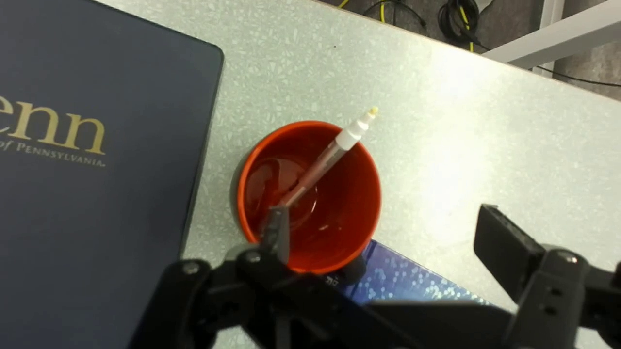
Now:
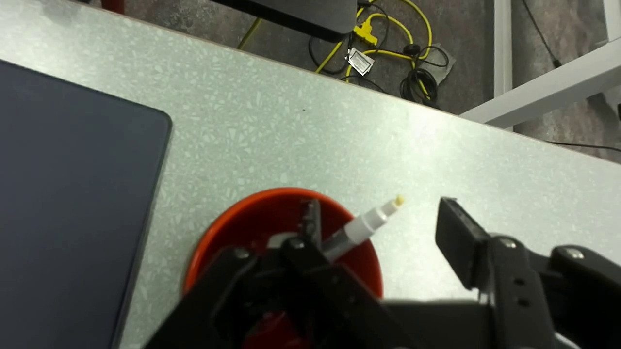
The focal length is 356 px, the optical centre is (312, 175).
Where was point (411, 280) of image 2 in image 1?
[415, 199]
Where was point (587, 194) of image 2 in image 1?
[598, 135]
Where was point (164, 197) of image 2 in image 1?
[218, 118]
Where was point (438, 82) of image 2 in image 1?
[481, 9]
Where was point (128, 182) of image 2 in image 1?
[191, 105]
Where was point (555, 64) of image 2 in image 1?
out of view
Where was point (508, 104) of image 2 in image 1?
[546, 39]
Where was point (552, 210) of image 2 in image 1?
[558, 148]
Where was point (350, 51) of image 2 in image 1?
out of view
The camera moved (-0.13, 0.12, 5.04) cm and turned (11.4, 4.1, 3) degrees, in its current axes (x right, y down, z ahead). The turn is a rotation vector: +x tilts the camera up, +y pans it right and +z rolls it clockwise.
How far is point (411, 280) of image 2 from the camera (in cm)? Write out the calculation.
Match in image 1: (415, 199)
Lens distortion: small
With the camera's turn undone = (415, 199) rotated by (-11.4, -4.1, -3) degrees = (394, 266)
Shift in x = 394 - 411 = -17 px
Pixels from centre = 394 - 312 = 82 px
Depth = (focal length * move right - pixels from centre * move ahead) / shift = (356 * (-0.13) - 82 * 5.04) / (-17) = (-46.28 - 413.28) / (-17) = -459.56 / (-17) = 27.0 cm
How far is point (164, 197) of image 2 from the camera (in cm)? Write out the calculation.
Match in image 1: (218, 118)
Lens distortion: small
With the camera's turn undone = (218, 118) rotated by (-11.4, -4.1, -3) degrees = (190, 195)
Shift in x = 190 - 164 = 26 px
Pixels from centre = 190 - 312 = -122 px
Depth = (focal length * move right - pixels from centre * move ahead) / shift = (356 * (-0.13) - (-122) * 5.04) / 26 = (-46.28 - (-614.88)) / 26 = 568.6 / 26 = 21.9 cm
